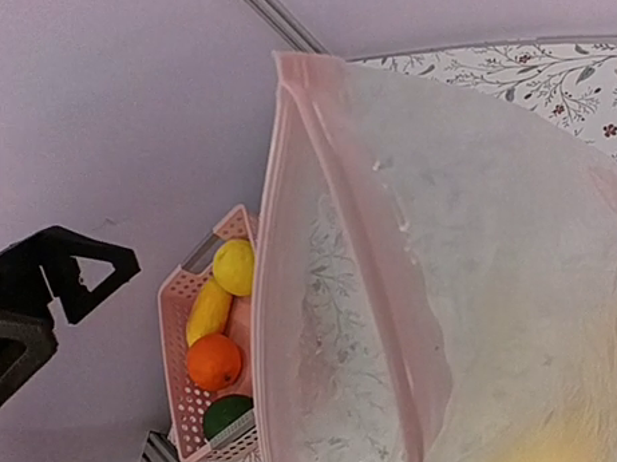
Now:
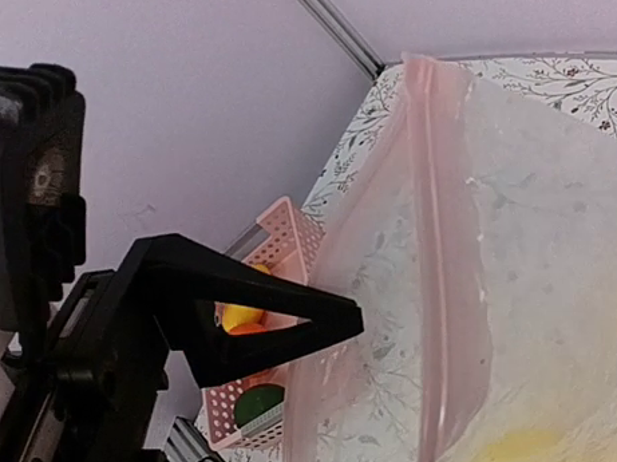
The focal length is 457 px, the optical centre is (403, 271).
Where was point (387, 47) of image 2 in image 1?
[336, 44]
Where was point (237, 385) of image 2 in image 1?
[205, 397]
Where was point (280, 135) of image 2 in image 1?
[235, 141]
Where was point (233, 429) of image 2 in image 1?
[203, 442]
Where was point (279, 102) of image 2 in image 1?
[232, 107]
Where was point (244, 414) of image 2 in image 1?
[212, 426]
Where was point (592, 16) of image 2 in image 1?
[541, 1]
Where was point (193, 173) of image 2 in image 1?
[149, 184]
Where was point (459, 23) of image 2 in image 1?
[409, 17]
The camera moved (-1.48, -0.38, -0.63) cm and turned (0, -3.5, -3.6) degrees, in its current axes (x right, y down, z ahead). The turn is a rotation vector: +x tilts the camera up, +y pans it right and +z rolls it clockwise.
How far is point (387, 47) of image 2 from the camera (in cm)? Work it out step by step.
In image 1: (336, 44)
Lens distortion: too large to triangulate
Depth ≈ 74.9 cm
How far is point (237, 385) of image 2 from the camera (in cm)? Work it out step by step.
In image 1: (205, 397)
Lens distortion: too large to triangulate
Depth ≈ 58.2 cm
